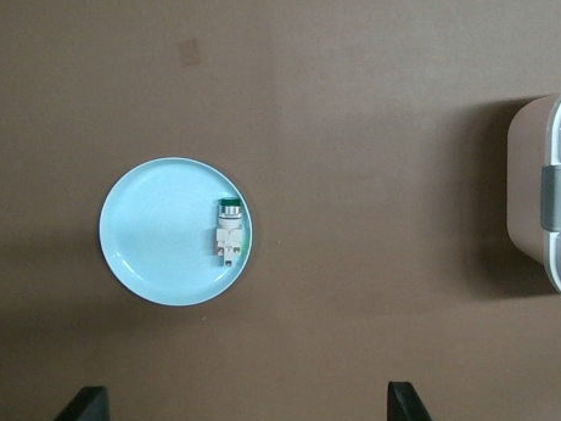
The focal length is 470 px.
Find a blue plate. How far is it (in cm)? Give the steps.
Pixel: (158, 217)
Endpoints: (100, 231), (251, 231)
Size in the image = 251 − 100 = 151 px
True size ≈ 18.5 cm
Depth = focal length × true size ÷ size in the image = 470 × 18.5 ÷ 151 = 57.6 cm
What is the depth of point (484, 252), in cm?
61.1
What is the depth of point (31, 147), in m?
0.568
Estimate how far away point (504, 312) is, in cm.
62.6
